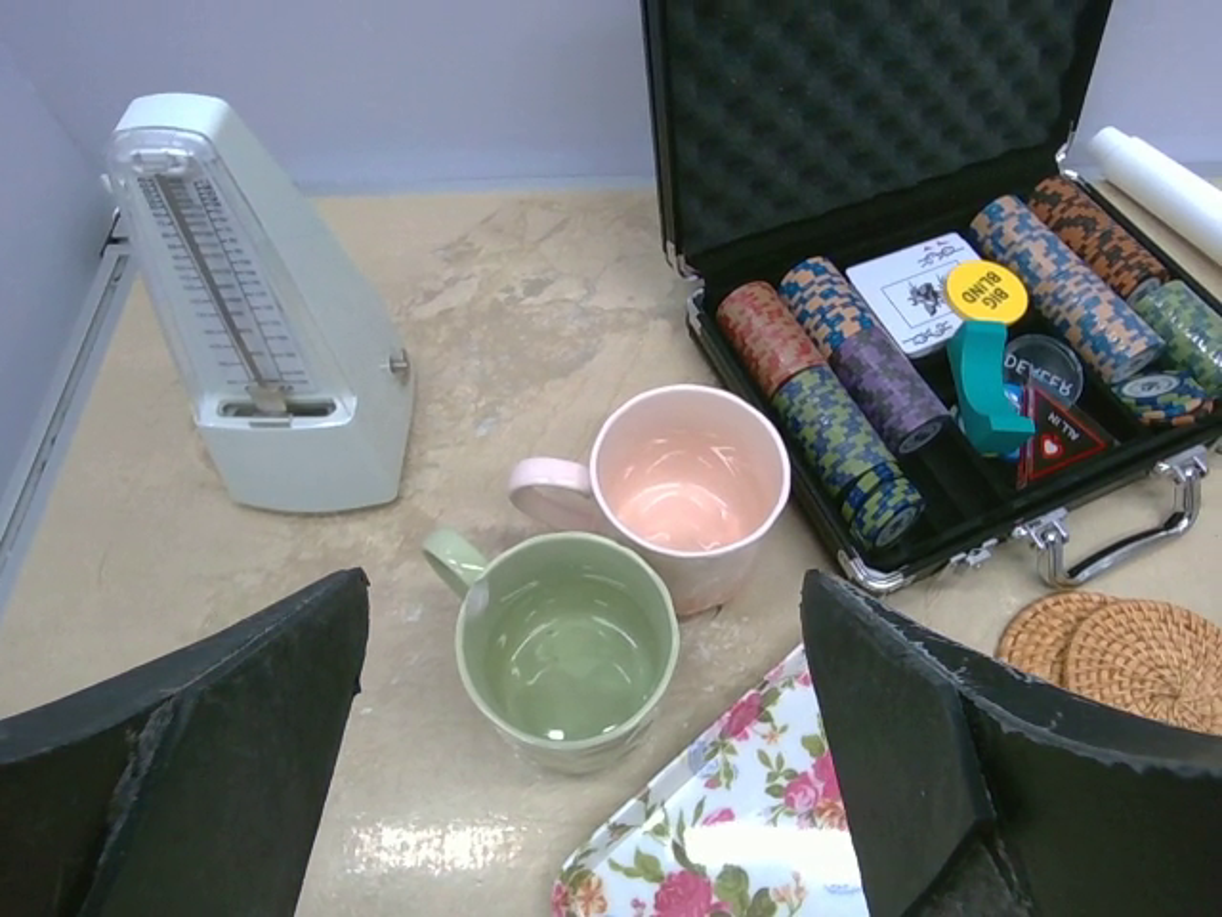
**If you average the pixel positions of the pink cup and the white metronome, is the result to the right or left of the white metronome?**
Right

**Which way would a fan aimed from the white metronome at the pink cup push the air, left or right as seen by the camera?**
Right

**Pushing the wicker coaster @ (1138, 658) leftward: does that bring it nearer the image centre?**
Yes

